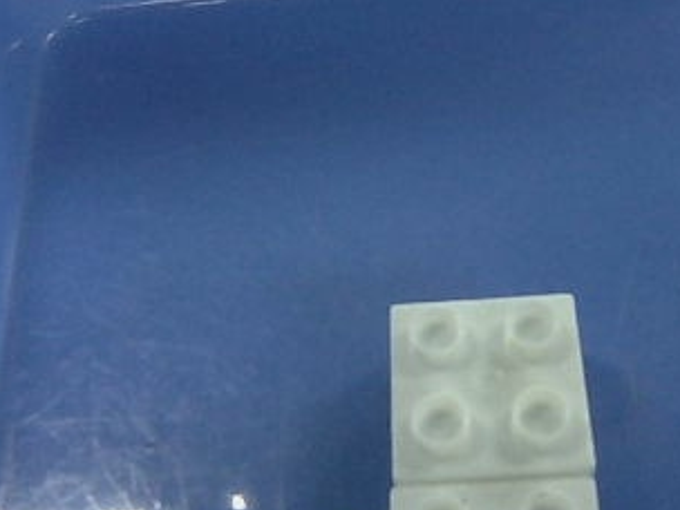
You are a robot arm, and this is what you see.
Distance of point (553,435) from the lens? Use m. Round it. 0.16 meters
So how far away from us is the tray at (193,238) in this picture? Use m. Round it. 0.22 meters
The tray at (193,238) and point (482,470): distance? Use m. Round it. 0.09 meters
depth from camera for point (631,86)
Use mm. 229 millimeters
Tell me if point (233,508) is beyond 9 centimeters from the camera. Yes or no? Yes
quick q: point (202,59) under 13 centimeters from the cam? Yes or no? No
